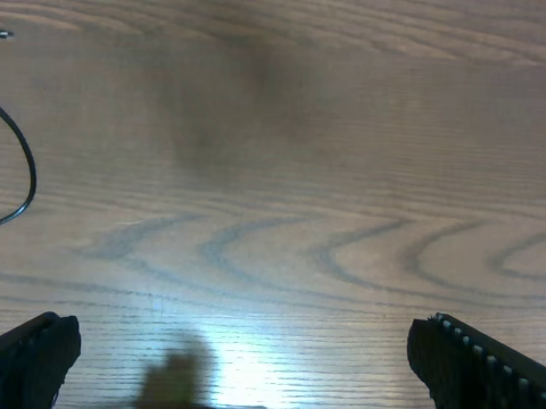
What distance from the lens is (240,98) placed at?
0.38 metres

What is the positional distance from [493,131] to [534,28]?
133 millimetres

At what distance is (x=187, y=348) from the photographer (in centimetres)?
34.8

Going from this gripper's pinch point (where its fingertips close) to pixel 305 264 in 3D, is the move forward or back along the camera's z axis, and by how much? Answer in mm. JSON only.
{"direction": "forward", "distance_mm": 279}

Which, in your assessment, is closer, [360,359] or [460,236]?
[360,359]

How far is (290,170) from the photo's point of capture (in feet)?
1.24

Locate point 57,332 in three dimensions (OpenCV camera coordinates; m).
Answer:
(-0.050, 0.029, 0.081)

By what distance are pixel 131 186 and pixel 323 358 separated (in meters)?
0.25

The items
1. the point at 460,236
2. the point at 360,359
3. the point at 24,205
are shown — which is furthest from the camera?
the point at 460,236

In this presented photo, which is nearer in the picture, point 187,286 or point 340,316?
point 187,286

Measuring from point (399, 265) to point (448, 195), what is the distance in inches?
3.64

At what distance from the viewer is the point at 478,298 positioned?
402mm

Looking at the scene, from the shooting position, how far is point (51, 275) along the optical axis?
0.33 meters

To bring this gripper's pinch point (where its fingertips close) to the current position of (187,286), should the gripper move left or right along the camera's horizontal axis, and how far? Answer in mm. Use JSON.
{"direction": "left", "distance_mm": 76}

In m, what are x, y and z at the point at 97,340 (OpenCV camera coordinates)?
(-0.165, 0.128, 0.335)

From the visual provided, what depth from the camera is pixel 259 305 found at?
14.30 inches

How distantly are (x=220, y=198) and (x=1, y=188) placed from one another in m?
0.21

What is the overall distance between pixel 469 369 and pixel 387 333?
1.085ft

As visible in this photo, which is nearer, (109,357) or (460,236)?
(109,357)

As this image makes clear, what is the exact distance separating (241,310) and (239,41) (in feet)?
0.90

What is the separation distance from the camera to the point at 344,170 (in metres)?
0.39

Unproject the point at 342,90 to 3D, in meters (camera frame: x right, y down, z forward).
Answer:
(0.073, -0.120, 0.394)

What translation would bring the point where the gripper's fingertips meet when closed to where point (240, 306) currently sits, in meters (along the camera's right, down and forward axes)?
(-0.025, 0.065, 0.265)

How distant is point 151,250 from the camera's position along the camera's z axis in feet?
1.14

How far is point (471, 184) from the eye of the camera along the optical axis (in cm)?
41.1

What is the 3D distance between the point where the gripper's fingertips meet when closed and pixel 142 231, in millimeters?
280

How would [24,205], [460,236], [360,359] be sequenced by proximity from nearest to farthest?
[24,205], [360,359], [460,236]
